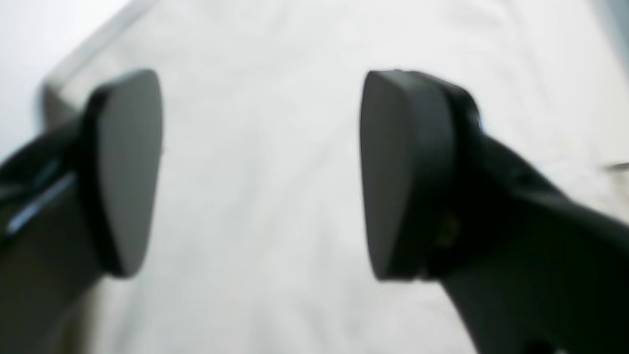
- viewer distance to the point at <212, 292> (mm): 208
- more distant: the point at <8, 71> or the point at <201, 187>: point at <201, 187>
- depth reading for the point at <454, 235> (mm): 88
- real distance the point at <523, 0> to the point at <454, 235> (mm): 420
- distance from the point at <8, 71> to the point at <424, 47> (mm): 251
